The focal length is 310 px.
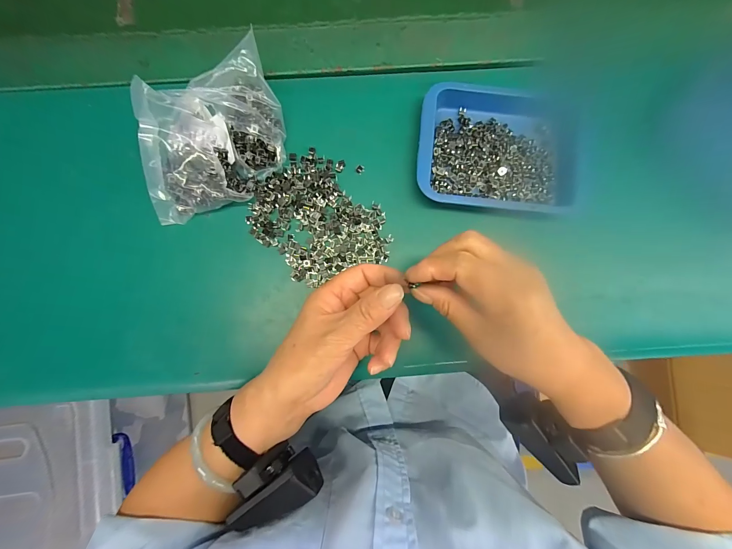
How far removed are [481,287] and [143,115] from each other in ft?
0.930

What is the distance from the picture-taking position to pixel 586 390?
8.10 inches

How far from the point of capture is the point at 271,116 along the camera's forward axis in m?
0.299

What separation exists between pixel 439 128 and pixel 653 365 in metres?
0.991

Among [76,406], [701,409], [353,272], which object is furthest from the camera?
[701,409]

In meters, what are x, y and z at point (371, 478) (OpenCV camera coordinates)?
(0.004, 0.154, 0.237)

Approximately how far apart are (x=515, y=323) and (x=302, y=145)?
9.88 inches

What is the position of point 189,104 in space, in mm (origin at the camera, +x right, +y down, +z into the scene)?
(-144, -138, 255)

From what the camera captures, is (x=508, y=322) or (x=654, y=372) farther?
(x=654, y=372)

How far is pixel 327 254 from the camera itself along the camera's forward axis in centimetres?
29.7

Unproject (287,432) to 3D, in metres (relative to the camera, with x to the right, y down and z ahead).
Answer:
(-0.060, 0.120, 0.238)

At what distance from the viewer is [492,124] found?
312 millimetres

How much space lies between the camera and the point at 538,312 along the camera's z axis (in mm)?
182

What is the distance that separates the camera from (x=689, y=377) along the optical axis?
79.8 cm

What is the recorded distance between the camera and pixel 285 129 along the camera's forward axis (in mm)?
306

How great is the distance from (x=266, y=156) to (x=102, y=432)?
0.684 m

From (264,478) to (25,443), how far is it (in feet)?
2.441

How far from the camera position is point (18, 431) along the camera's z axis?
0.624 m

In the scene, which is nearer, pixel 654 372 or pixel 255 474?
pixel 255 474

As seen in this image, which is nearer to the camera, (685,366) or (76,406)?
(76,406)

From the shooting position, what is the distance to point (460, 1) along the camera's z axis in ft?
1.105

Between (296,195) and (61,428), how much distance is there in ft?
2.418

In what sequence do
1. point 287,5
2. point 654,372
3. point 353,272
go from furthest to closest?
1. point 654,372
2. point 287,5
3. point 353,272
